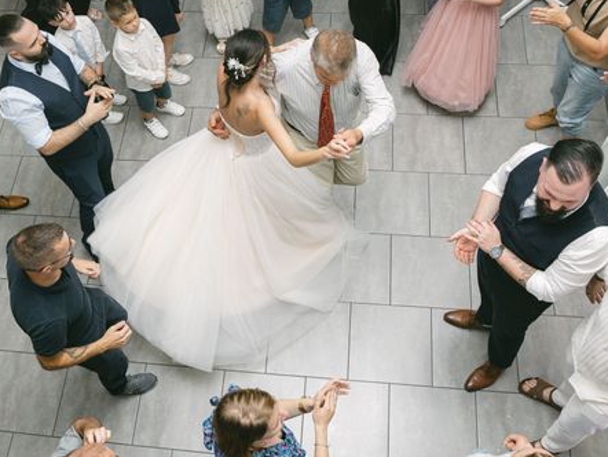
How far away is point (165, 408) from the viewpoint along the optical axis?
3.72 m

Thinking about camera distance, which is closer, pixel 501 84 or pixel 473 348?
pixel 473 348

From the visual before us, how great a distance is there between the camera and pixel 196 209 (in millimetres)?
3619

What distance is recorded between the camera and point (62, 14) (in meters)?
3.84

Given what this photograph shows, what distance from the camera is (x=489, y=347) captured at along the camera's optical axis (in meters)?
3.59

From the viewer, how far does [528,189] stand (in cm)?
282

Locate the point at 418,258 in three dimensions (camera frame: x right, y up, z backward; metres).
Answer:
(0.69, -0.18, -4.16)

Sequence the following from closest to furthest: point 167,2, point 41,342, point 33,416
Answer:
point 41,342
point 33,416
point 167,2

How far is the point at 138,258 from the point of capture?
3728mm

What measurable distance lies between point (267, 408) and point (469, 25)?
2972 mm

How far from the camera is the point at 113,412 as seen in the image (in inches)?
146

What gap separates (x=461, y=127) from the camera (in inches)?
183

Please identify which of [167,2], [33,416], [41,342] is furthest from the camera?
[167,2]

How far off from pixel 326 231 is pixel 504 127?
1.55 m

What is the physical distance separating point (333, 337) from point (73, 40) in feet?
7.75

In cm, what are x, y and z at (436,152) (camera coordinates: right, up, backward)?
(88, 51, -455)

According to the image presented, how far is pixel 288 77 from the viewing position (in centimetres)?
343

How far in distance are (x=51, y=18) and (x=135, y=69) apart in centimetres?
58

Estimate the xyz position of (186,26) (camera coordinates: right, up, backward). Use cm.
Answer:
(-93, 159, -524)

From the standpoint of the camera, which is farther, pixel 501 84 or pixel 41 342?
pixel 501 84

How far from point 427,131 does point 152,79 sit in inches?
73.6

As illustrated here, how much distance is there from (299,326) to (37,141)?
5.78ft

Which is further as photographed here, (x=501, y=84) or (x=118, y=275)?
(x=501, y=84)
